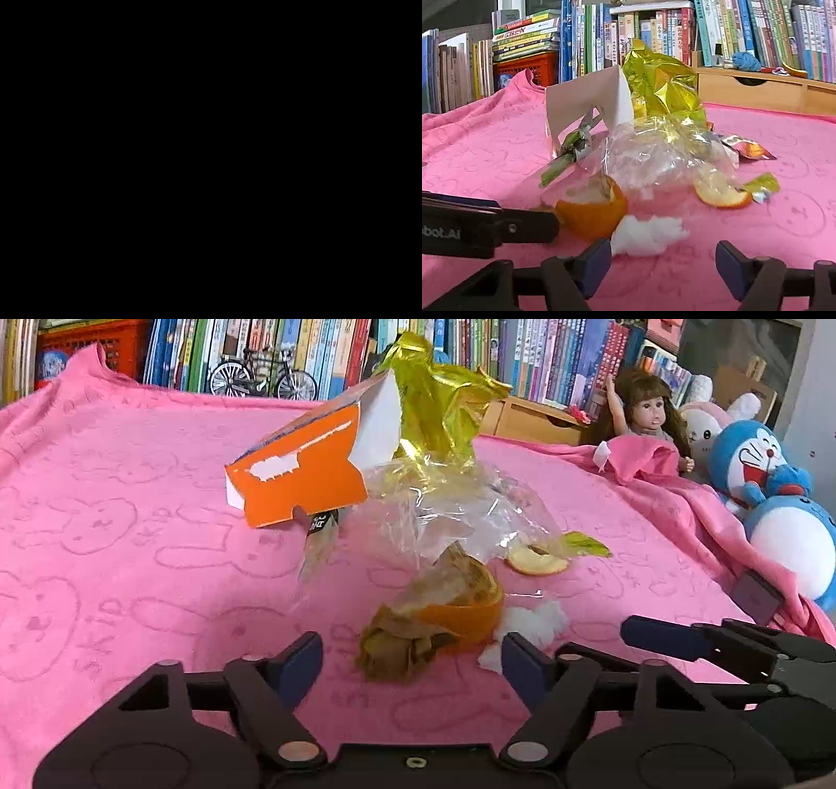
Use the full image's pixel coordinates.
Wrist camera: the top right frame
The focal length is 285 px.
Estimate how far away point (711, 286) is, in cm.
17.6
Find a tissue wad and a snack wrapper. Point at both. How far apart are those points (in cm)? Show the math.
Tissue wad: at (646, 234), depth ~ 19.7 cm
Snack wrapper: at (749, 149), depth ~ 32.3 cm
Gap in the image plane ~ 13.2 cm
Depth gap = 32.3 - 19.7 = 12.6 cm
Straight-line distance = sqrt(gap in the image plane**2 + depth gap**2) = sqrt(13.2**2 + 12.6**2) = 18.2 cm
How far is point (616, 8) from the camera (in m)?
0.591
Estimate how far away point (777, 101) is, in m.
0.564
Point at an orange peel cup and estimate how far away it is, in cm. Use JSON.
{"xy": [593, 210], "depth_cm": 20.6}
